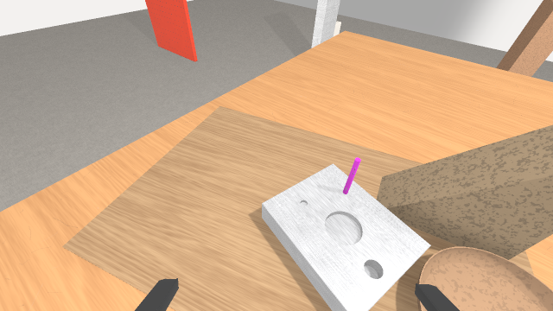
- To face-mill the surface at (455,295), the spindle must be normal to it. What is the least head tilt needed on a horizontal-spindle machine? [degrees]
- 90°.
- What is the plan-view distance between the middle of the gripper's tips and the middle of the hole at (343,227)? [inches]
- 4 in.
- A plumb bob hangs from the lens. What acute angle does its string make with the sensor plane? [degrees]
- 44°.
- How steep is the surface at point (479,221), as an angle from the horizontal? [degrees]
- 90°.
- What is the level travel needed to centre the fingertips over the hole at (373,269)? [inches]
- 3 in.
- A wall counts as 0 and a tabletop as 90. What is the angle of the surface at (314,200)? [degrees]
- 90°.
